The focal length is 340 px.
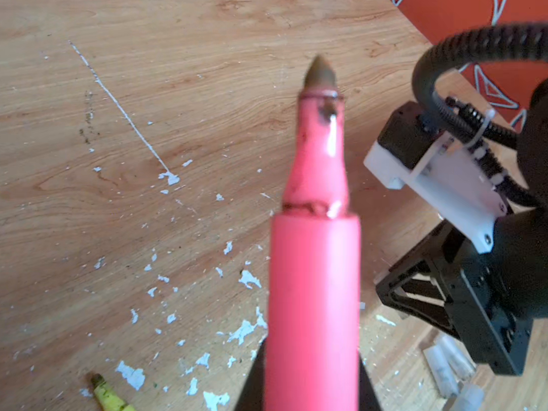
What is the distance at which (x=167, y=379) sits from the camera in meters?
0.244

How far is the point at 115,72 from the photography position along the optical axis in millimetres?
341

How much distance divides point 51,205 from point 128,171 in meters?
0.058

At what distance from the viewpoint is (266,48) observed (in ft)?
1.417

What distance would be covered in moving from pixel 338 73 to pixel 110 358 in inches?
15.49

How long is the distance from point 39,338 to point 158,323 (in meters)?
0.068

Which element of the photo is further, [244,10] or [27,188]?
[244,10]

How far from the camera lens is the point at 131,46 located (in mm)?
362

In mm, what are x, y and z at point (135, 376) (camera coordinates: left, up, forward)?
(87, -99, 240)

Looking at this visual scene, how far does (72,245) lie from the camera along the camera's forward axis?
0.262 m

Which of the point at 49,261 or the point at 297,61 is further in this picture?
the point at 297,61

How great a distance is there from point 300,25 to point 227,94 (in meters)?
0.196

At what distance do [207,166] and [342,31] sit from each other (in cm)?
34.0

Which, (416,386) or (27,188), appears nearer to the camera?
(27,188)

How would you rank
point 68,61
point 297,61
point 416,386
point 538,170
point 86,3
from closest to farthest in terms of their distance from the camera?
point 538,170 < point 416,386 < point 68,61 < point 86,3 < point 297,61

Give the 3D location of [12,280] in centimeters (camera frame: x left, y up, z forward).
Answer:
(16.8, -4.3, 24.3)

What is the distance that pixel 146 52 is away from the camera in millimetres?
364

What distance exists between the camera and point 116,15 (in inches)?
14.79

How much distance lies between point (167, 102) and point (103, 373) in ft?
0.729

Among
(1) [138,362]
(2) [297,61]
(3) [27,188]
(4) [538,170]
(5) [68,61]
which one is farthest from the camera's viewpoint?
(2) [297,61]

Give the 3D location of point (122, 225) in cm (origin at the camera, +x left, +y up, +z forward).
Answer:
(11.5, -1.2, 27.8)

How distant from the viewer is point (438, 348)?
0.998 feet

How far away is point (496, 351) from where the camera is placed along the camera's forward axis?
0.614ft
